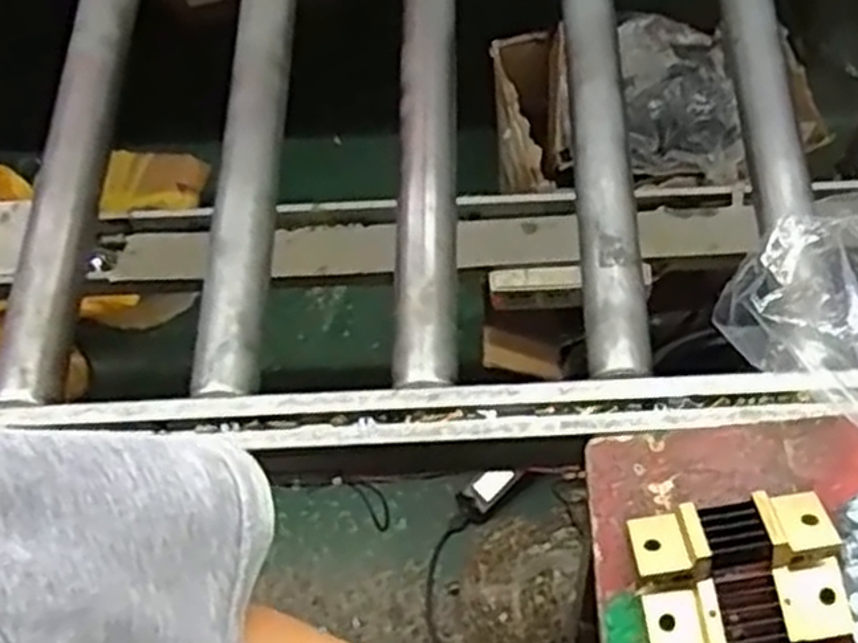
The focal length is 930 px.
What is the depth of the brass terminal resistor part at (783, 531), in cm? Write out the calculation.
Edge pixels: (631, 549), (830, 519)
True span ≈ 12.7 cm
Span in the image = √((830 - 631)² + (549 - 519)²) = 201 px
Depth = focal length · true span / span in the image = 930 · 12.7 / 201 = 58.8 cm
